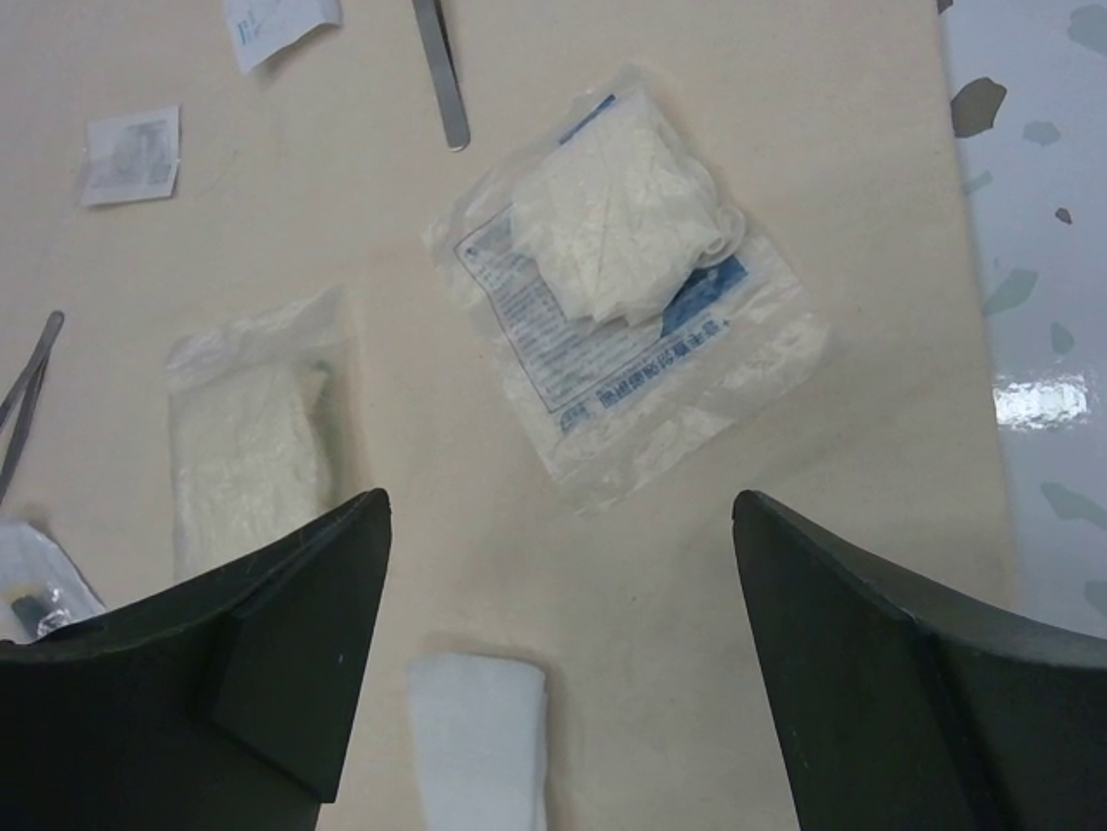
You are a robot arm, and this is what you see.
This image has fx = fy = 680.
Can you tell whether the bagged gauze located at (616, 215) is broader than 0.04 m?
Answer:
Yes.
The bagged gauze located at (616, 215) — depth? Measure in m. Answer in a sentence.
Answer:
I'd estimate 0.226 m.
